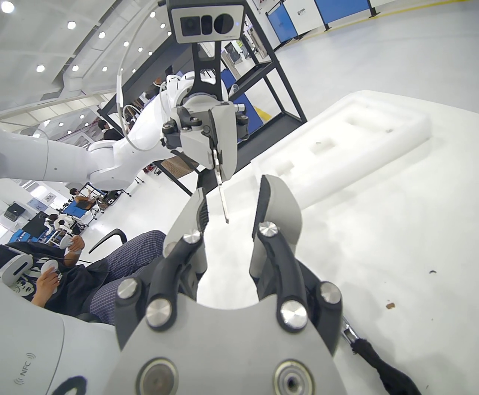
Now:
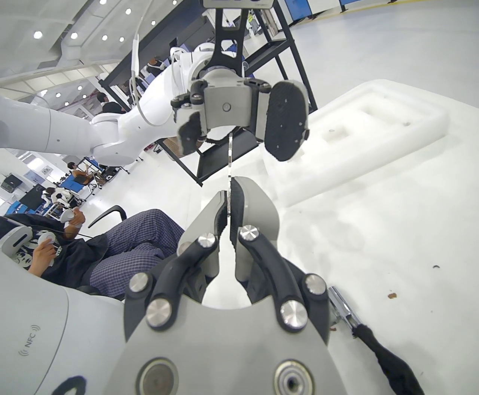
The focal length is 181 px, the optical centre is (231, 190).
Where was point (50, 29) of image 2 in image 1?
[52, 62]
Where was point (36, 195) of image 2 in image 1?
[39, 222]
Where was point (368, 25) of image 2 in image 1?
[352, 40]
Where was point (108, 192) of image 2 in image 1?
[110, 216]
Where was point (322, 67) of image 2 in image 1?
[312, 83]
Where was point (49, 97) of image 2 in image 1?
[53, 126]
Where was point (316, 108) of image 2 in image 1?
[304, 122]
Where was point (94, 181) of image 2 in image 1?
[96, 205]
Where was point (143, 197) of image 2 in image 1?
[144, 219]
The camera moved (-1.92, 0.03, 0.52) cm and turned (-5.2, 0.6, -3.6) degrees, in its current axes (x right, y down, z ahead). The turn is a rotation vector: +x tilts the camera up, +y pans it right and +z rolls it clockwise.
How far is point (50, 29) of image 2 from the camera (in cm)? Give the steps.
Match in image 1: (52, 62)
Lens distortion: too large to triangulate
Estimated depth: about 365.0 cm
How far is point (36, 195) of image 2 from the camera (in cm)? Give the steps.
Match in image 1: (39, 222)
Lens distortion: too large to triangulate
Estimated depth: about 342.3 cm
